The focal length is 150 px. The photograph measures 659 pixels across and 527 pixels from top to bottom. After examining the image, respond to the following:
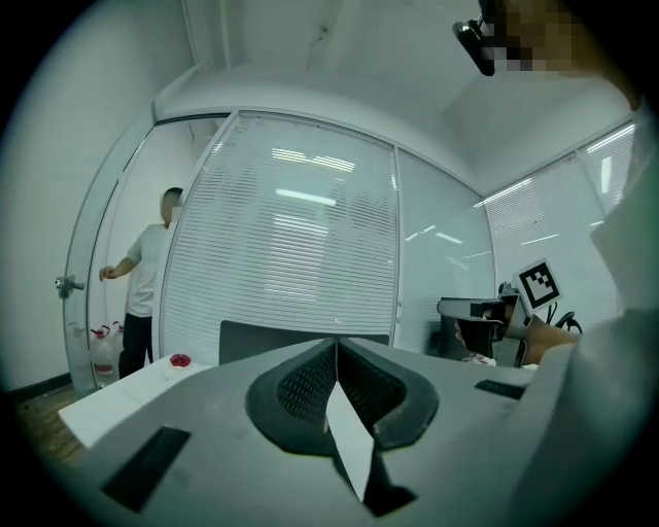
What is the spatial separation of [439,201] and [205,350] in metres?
1.78

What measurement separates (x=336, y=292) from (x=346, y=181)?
0.65 m

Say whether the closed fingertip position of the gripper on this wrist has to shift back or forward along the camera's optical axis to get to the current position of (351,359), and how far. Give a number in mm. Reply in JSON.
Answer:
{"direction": "back", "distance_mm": 20}

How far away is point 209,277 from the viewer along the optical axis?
0.61 meters

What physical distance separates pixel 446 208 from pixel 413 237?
1.740ft

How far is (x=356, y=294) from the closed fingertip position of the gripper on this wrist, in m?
0.68

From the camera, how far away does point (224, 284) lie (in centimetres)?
62.3

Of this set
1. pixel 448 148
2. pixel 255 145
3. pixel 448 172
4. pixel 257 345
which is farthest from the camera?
pixel 448 148

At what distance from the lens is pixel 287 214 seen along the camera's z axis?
75.0cm

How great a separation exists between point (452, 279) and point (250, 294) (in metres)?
1.27

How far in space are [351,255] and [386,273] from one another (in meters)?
0.22

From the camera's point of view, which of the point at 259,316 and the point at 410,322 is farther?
the point at 410,322

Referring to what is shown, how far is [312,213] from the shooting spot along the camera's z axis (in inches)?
30.81

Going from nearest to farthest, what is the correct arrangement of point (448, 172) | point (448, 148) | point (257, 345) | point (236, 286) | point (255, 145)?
1. point (257, 345)
2. point (236, 286)
3. point (255, 145)
4. point (448, 172)
5. point (448, 148)

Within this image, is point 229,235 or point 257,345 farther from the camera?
point 229,235

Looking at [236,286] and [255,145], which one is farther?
[255,145]

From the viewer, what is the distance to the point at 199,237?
24.40 inches

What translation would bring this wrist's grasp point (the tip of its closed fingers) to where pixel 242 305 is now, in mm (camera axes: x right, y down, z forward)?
(-408, 136, 519)

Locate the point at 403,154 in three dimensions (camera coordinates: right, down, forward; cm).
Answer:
(58.3, -88.9, 106.1)

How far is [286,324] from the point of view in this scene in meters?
0.66

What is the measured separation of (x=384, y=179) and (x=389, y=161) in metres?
0.22

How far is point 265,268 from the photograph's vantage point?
0.68 m

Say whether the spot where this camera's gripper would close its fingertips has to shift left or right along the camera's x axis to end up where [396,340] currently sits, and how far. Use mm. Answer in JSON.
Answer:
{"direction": "right", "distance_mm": 349}

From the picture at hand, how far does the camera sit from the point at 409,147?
42.11 inches

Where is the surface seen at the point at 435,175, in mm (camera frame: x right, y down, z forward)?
(911, -776, 1122)

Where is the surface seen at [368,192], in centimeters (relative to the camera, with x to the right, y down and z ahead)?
(22.2, -43.1, 89.4)

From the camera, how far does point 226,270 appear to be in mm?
634
